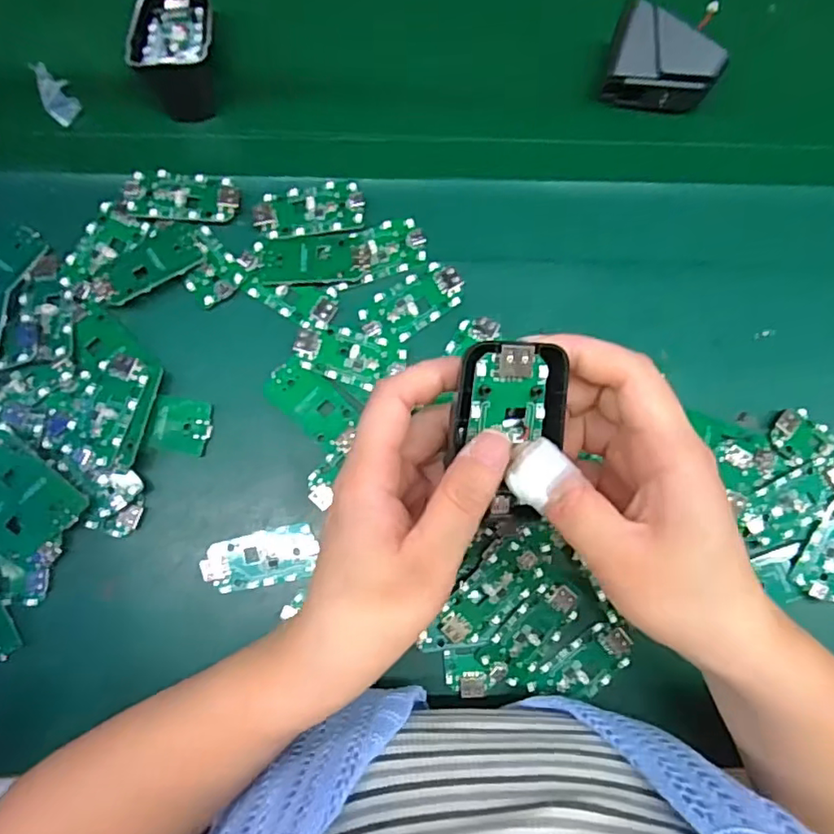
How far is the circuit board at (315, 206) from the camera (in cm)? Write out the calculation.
Endpoints: (252, 216), (365, 203)
Real size ≈ 6.8 cm
Size in the image = sqrt((365 - 252)^2 + (216 - 203)^2) = 114 px
Focal length ≈ 570 px
Depth = focal length * real size / size in the image = 570 * 6.8 / 114 = 34.0 cm
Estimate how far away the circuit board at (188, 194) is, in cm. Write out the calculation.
Endpoints: (121, 192), (240, 201)
Real size ≈ 7.0 cm
Size in the image = sqrt((240 - 121)^2 + (201 - 192)^2) = 119 px
Depth = focal length * real size / size in the image = 570 * 7.0 / 119 = 33.5 cm
